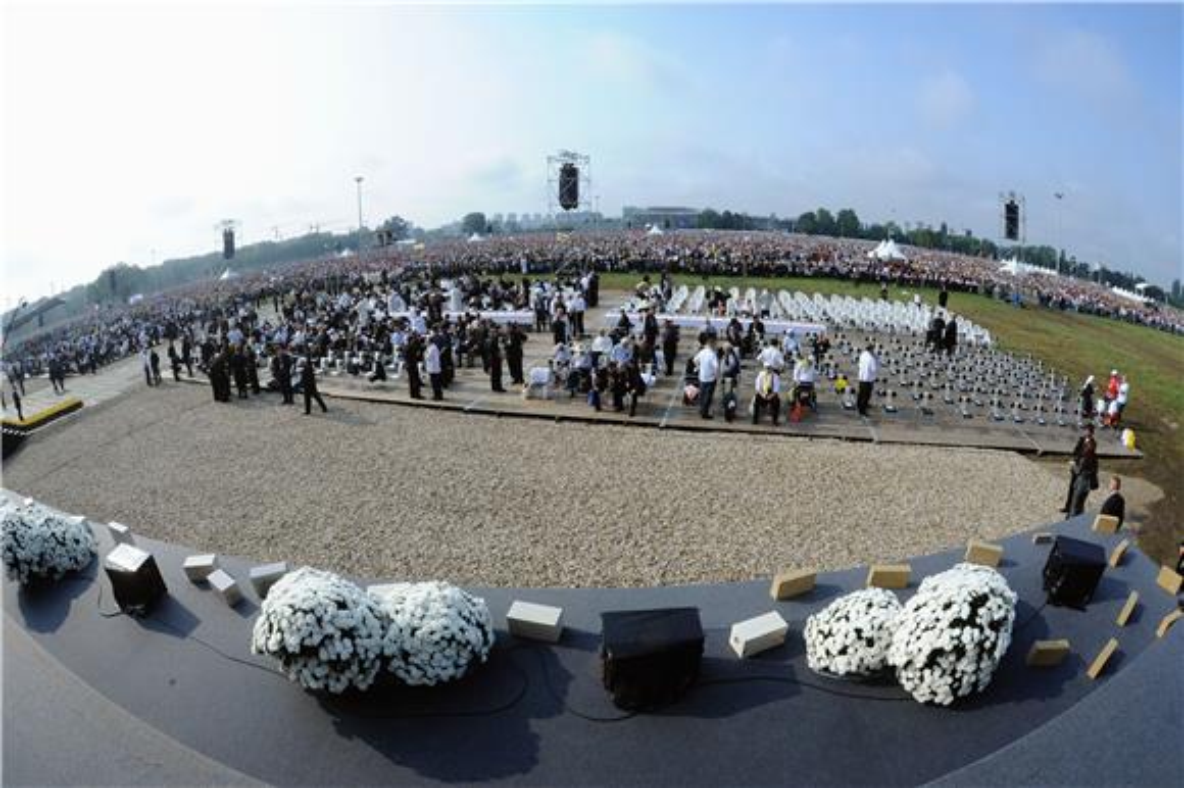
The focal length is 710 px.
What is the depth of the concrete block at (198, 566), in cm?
661.7
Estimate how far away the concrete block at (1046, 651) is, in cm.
545.3
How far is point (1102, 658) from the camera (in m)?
5.445
